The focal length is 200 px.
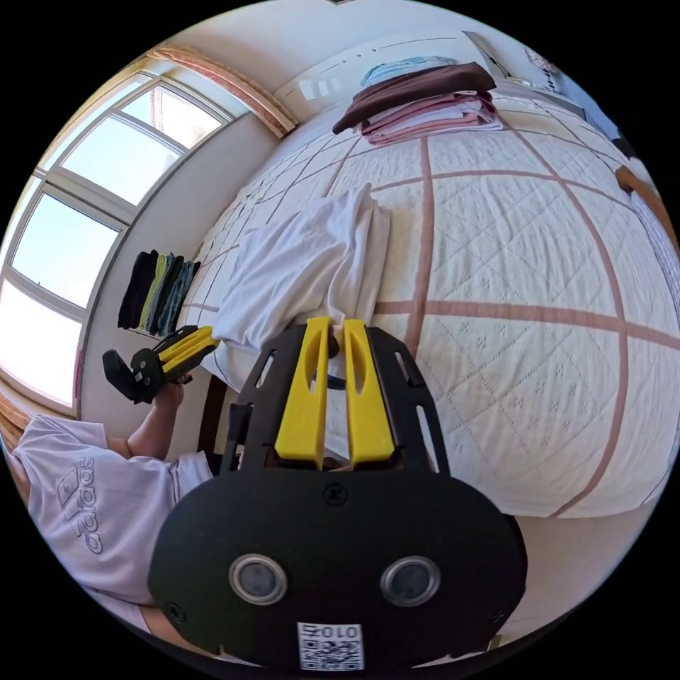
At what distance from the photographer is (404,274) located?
16.4 cm

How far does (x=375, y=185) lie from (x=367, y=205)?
0.310ft

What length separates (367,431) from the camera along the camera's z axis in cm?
6.6

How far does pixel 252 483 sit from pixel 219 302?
1.426 feet

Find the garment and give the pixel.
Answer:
[304,270]

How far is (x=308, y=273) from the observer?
0.584 feet

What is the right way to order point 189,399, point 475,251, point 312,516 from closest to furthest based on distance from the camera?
point 312,516
point 475,251
point 189,399

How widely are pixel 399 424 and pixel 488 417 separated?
87 millimetres

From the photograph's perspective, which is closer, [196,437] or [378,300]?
[378,300]

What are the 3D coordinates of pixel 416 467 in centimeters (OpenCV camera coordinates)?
(2.5, 3.9, 5.5)

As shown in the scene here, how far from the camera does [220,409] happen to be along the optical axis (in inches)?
53.24

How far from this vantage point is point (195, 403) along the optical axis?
1208 millimetres

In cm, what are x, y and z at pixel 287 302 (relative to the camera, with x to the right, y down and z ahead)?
(-4.9, -4.2, 17.9)

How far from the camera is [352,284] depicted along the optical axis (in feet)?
0.551

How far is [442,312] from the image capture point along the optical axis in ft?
0.451

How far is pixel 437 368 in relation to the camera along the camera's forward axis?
0.132 meters

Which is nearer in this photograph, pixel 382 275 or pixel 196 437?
pixel 382 275

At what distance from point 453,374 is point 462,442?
4.8 cm
